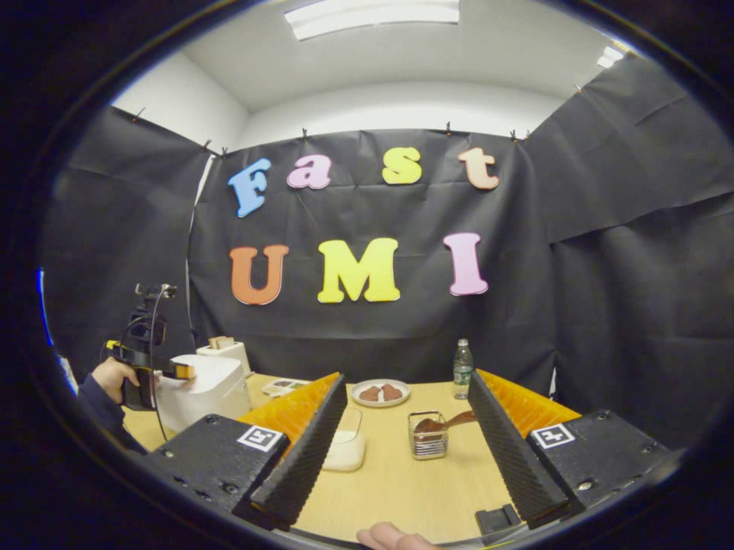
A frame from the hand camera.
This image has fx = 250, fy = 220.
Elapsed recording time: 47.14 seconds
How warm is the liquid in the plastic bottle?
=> I can't tell the liquid's temperature from a photo.
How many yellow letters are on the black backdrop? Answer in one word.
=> Two
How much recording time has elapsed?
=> The elapsed recording time is 47.14 seconds.
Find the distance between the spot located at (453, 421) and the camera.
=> 35.9 cm.
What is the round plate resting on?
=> The light wooden table
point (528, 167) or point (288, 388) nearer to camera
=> Point (288, 388).
